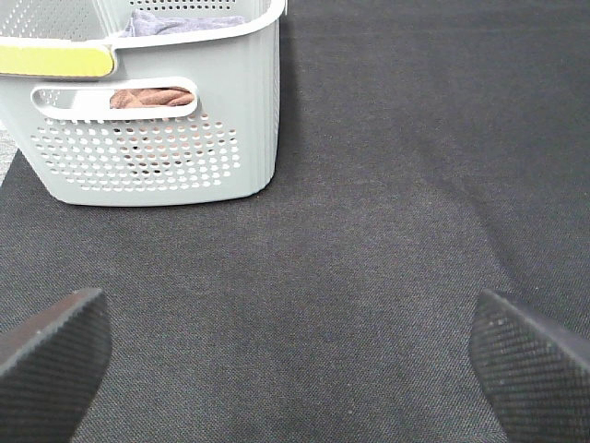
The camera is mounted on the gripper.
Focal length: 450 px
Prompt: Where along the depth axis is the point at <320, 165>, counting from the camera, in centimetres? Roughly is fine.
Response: Approximately 45cm.

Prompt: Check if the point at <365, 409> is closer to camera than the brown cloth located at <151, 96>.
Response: Yes.

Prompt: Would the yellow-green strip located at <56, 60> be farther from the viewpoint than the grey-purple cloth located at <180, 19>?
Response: No.

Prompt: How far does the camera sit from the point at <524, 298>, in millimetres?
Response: Approximately 359mm.

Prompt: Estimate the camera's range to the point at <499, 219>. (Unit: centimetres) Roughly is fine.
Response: Approximately 41cm.

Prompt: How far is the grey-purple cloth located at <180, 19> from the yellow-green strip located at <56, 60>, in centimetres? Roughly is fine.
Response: Approximately 31cm.

